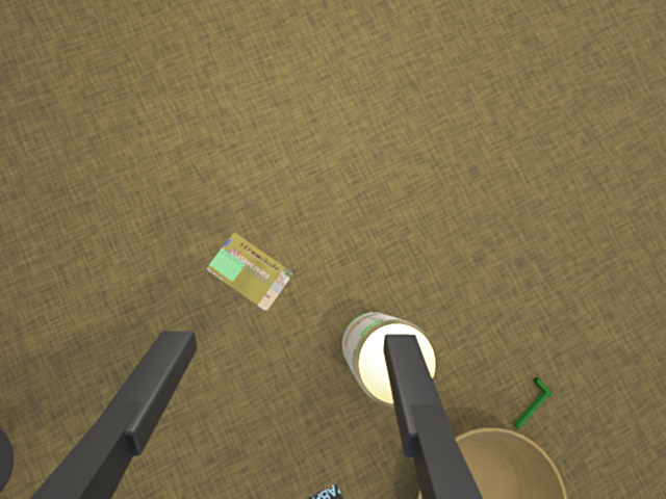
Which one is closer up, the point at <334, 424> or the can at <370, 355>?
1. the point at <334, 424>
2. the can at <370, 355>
2
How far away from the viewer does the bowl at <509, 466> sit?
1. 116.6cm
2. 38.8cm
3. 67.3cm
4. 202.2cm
2
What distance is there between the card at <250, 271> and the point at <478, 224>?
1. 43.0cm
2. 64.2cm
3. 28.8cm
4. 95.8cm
3
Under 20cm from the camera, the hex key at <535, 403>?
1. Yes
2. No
2
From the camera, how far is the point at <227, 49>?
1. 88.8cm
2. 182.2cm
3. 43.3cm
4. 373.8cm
3
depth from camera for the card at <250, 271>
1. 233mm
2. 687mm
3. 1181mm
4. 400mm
4
